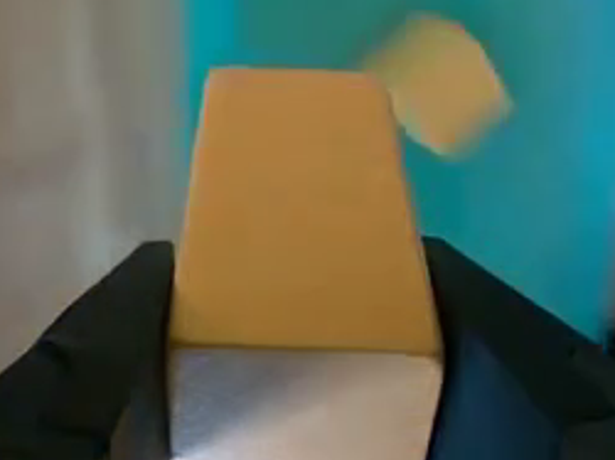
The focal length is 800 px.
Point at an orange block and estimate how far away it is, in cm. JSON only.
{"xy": [298, 210], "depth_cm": 9.9}
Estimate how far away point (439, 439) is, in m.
0.085
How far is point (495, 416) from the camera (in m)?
0.073
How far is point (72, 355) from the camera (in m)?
0.072
